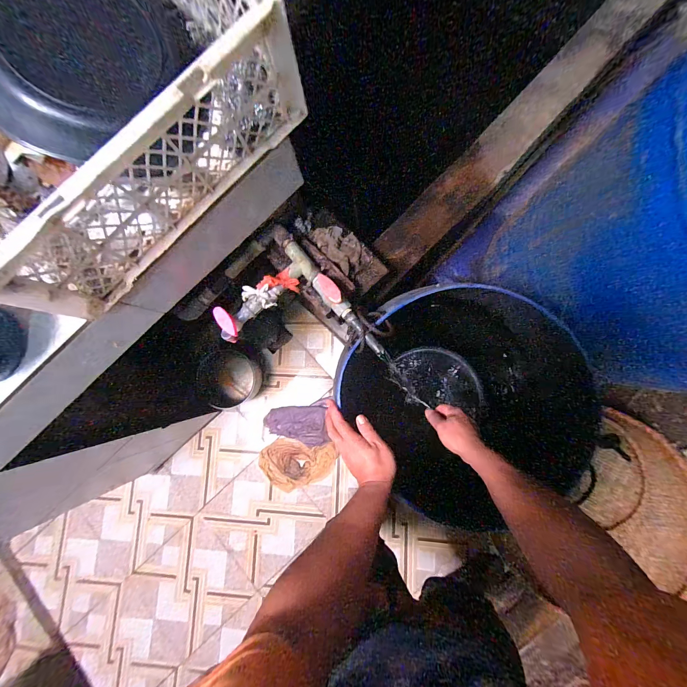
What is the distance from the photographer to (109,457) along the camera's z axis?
3.089ft

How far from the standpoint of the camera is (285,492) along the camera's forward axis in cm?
124.0

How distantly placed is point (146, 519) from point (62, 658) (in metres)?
0.509

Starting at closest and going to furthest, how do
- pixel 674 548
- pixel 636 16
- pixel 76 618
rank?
pixel 636 16 → pixel 674 548 → pixel 76 618

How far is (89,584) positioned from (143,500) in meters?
0.382

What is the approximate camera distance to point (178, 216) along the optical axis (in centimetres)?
38.8

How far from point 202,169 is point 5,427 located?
0.473 metres

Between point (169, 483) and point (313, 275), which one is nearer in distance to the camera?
point (313, 275)

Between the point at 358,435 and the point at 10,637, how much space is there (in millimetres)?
1764

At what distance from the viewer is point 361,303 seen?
58.1cm

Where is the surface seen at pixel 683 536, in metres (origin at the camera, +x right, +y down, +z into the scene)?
(0.878, 0.500, 0.754)

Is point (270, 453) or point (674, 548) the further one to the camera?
point (270, 453)

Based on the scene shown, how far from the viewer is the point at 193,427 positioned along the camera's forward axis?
4.302 feet

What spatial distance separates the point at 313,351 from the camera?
51.37 inches

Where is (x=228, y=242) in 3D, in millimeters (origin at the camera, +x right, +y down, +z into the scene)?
(-198, -173, 501)

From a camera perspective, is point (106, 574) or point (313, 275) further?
point (106, 574)

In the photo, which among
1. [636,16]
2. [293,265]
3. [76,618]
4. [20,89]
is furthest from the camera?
[76,618]

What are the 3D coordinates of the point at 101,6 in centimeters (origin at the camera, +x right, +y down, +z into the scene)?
(-27.0, -37.5, 32.5)

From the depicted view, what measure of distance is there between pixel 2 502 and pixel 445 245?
4.257ft

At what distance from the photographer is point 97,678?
3.589ft

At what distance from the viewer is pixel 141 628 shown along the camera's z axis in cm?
116.7

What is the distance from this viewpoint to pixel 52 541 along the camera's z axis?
123.5cm

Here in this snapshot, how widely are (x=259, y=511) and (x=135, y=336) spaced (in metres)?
1.022
